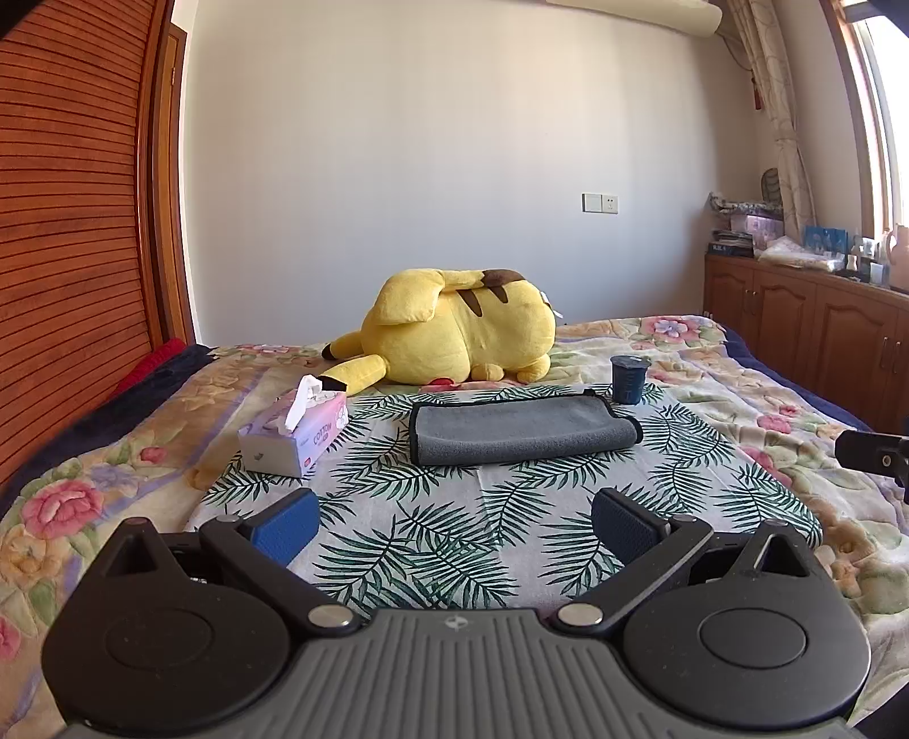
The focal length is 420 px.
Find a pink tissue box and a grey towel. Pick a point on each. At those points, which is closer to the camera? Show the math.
Pink tissue box: pixel (301, 432), depth ≈ 45.1 cm
Grey towel: pixel (520, 429), depth ≈ 53.6 cm
Compare the depths: 45.1 < 53.6
Closer: pink tissue box
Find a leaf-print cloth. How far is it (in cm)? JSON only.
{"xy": [431, 539], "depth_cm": 35.9}
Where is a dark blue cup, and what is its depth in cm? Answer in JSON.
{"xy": [628, 381], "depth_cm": 61.6}
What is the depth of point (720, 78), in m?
1.369
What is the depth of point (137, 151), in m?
0.607
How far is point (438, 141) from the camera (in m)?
1.514
